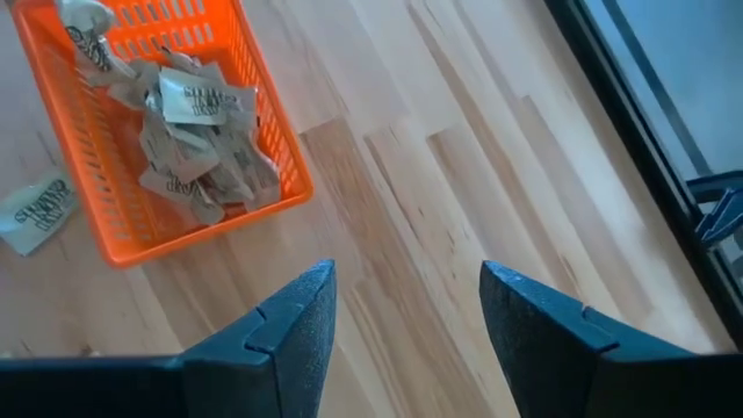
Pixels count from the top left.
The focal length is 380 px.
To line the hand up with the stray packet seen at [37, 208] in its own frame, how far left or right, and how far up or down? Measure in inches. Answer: Shift 8.7 inches to the left and 0.9 inches down.
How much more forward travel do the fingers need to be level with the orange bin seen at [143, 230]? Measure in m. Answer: Roughly 0.121 meters ahead of the tips.
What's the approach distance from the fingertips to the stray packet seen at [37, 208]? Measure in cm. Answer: The stray packet seen at [37, 208]: 12.0 centimeters.
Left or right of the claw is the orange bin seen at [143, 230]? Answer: Left, judging by the image.
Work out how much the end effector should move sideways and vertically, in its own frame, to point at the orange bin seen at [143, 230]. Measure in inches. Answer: Aligning the claw with the orange bin seen at [143, 230] in the end effector's frame takes 6.2 inches to the left and 1.5 inches down.
